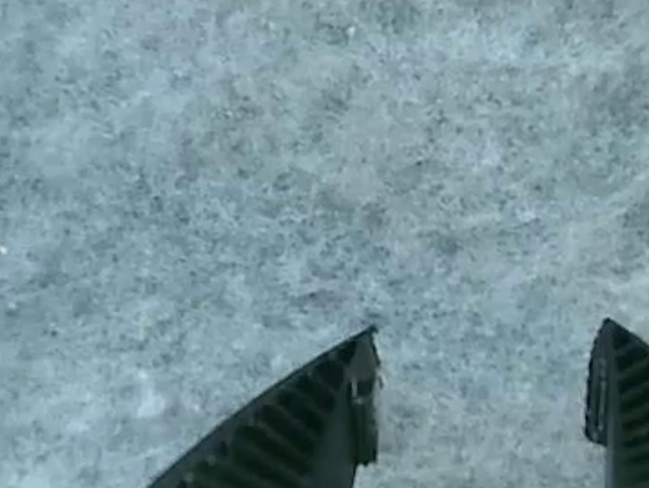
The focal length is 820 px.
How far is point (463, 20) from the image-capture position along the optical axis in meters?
0.123

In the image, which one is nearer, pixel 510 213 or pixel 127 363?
pixel 510 213

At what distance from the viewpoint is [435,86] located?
126 millimetres

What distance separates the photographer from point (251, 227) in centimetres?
13.8

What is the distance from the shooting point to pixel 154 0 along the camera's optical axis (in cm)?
13.5

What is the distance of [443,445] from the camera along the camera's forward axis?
0.136 metres

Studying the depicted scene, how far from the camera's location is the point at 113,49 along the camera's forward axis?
0.139 metres

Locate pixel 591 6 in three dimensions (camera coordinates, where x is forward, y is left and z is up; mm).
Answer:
(118, -40, 35)

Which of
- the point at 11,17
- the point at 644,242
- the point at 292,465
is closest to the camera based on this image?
the point at 292,465

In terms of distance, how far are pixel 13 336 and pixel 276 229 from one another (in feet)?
0.173

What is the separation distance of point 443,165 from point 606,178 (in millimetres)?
25

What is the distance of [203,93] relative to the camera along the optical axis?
136 millimetres

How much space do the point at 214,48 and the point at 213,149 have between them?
0.016 m

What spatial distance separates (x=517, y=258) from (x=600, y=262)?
13 mm

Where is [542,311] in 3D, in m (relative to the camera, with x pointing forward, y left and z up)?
(0.128, -0.035, -0.011)

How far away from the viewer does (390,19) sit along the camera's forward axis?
12.6 centimetres

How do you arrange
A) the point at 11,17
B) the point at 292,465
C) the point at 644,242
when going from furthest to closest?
the point at 11,17 → the point at 644,242 → the point at 292,465

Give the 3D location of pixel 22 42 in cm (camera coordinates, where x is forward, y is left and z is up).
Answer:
(14.3, 5.0, 3.3)

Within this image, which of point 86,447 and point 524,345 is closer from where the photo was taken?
point 524,345

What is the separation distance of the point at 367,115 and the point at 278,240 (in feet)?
0.084

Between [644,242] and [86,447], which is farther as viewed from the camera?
[86,447]

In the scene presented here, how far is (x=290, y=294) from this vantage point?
0.138 meters
